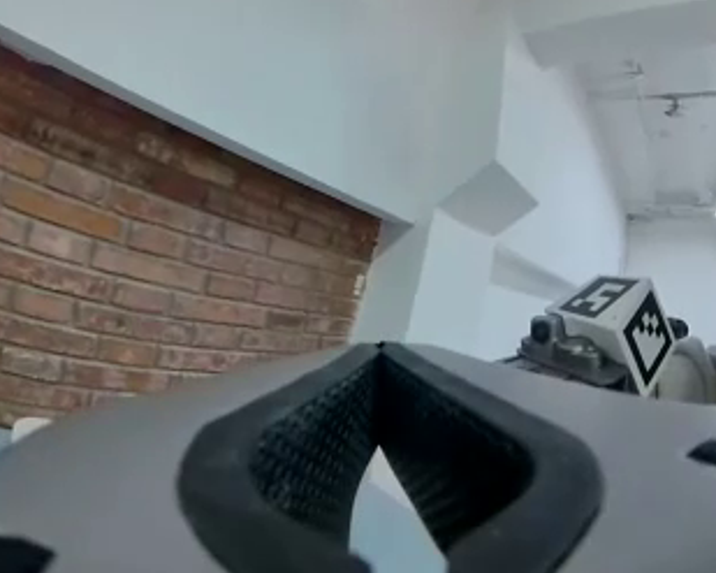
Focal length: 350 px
1. depth from camera for pixel [89, 256]
I need it in m. Reply in plain English.
From the look of it, pixel [89, 256] is 0.575 meters from the camera.
2. How far is pixel [684, 8] away from pixel [497, 198], in m? Reply in plain English.
The Euclidean distance from pixel [684, 8] to pixel [497, 198] measures 0.828 meters.
3. How far back from the lens is pixel [344, 133], in m? Reply in plain English.
In this image, the depth of pixel [344, 133] is roughly 0.736 meters.
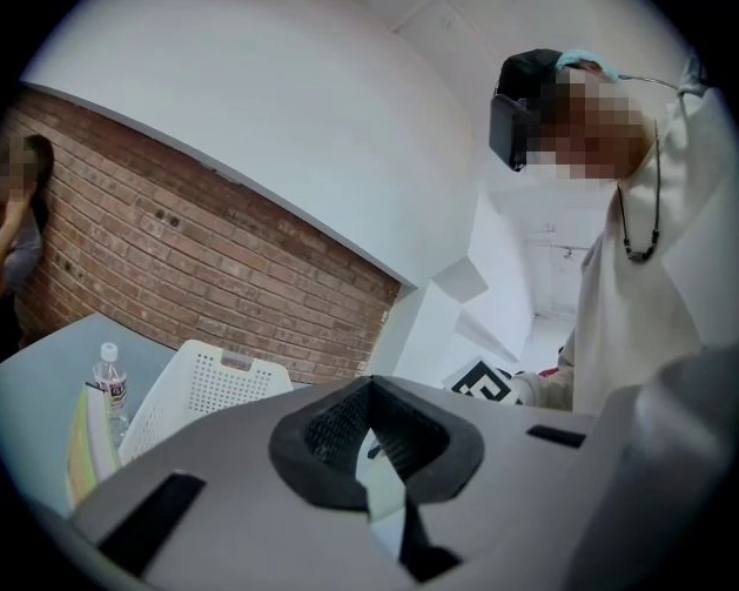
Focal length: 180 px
4. depth from camera for pixel [529, 250]
I need it in m. Reply in plain English.
From the look of it, pixel [529, 250] is 2.242 meters from the camera.
5. How far is pixel [529, 250] away from pixel [506, 239], in m? Reply in plain English.
The Euclidean distance from pixel [529, 250] to pixel [506, 239] measures 1.178 meters.
6. How far back from the lens is pixel [509, 283], in m? Reply in plain English.
In this image, the depth of pixel [509, 283] is roughly 1.889 meters.
